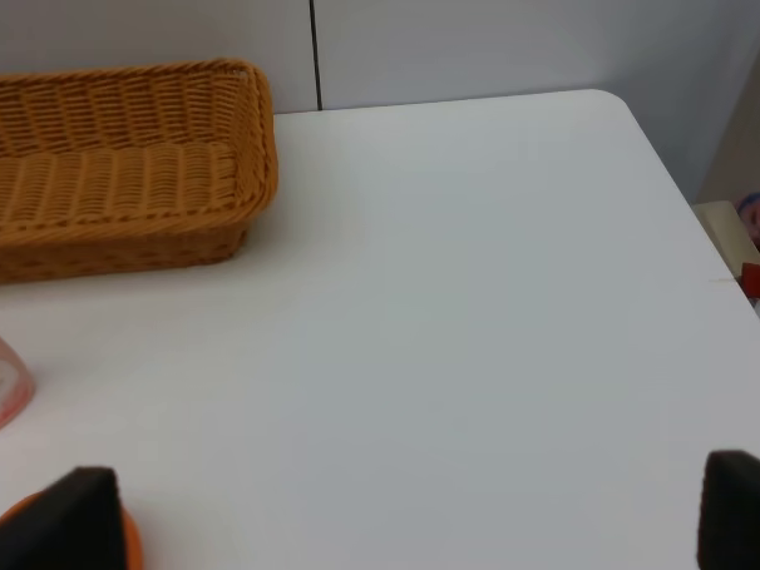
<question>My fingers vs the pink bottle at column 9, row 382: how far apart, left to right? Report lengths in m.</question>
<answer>Left 0.221 metres.</answer>
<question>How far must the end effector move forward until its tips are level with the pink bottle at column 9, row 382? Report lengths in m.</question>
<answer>0.292 metres.</answer>
